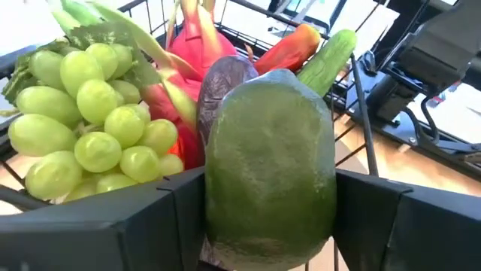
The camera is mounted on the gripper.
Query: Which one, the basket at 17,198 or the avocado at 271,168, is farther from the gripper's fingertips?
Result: the basket
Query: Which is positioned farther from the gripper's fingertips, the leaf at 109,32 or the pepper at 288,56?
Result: the pepper
